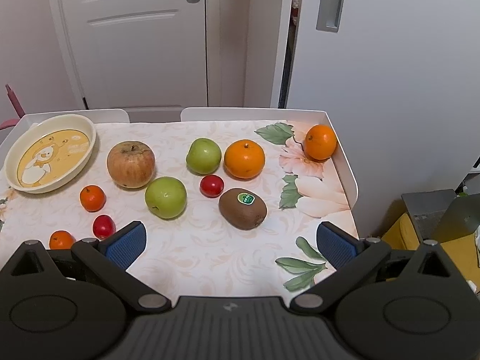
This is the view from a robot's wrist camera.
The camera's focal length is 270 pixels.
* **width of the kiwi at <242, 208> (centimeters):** 6.4
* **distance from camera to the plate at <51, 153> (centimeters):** 42.5
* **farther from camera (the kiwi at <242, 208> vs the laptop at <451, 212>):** laptop
